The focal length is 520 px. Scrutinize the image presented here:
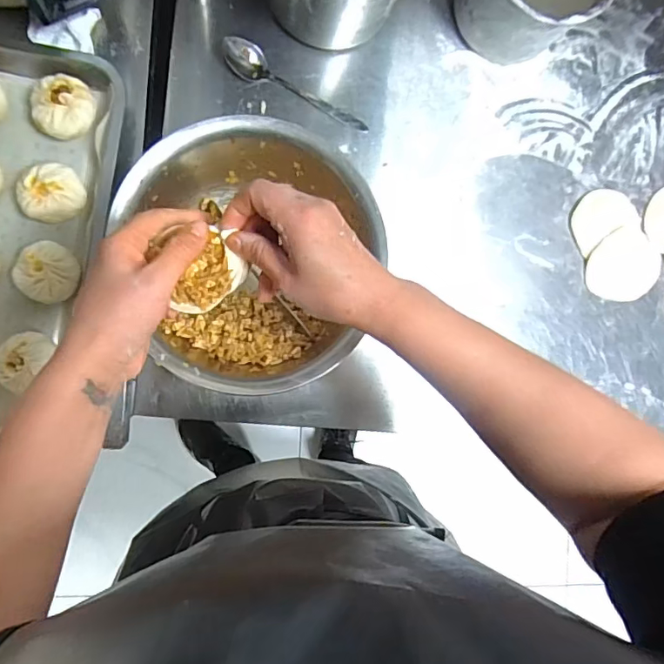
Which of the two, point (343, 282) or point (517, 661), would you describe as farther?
point (343, 282)

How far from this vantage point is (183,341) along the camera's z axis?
534mm

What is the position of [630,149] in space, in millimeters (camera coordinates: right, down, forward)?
(394, -243, 702)

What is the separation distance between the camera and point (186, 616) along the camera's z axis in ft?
0.73

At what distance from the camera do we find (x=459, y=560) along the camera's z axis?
0.894ft

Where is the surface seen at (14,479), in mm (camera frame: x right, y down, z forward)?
(-188, 87, 297)

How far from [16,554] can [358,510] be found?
0.29 meters

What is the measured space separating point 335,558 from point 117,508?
1.17m

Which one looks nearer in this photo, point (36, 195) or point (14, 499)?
point (14, 499)

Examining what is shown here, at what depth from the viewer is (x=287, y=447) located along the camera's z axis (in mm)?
1385

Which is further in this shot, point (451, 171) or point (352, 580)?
point (451, 171)

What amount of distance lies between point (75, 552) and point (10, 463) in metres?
1.07

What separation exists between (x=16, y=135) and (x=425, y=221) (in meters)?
0.48

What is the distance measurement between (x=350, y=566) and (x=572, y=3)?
68.4 centimetres

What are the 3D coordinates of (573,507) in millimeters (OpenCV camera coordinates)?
(160, 117, 354)

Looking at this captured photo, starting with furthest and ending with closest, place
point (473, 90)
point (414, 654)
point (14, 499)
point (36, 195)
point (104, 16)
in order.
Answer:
point (473, 90), point (104, 16), point (36, 195), point (14, 499), point (414, 654)

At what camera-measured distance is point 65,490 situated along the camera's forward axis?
319mm

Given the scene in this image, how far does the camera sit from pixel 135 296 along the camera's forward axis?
0.33m

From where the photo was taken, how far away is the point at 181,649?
0.21m

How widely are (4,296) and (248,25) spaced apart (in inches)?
16.65

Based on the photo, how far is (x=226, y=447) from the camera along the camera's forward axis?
1.25m

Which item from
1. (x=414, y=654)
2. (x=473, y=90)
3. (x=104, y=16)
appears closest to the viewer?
(x=414, y=654)

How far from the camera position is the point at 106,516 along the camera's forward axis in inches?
48.70
